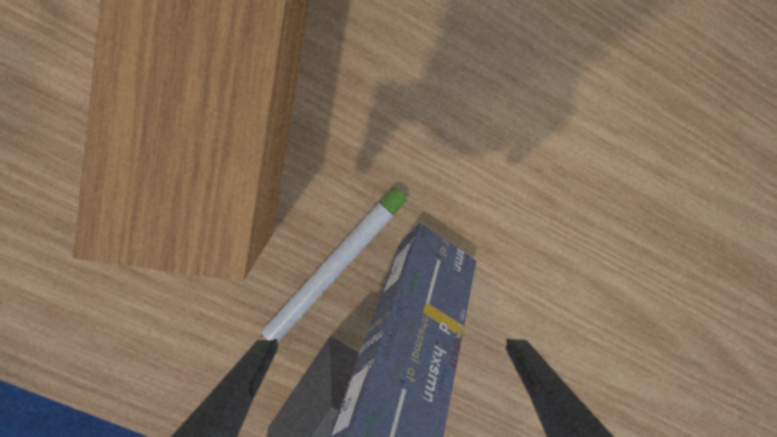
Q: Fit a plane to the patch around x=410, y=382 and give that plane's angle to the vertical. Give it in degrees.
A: 40
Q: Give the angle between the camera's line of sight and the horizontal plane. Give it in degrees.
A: 79
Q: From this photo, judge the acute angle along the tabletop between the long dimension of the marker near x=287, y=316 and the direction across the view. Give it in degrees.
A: 47
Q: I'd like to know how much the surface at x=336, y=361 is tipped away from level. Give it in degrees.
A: 90
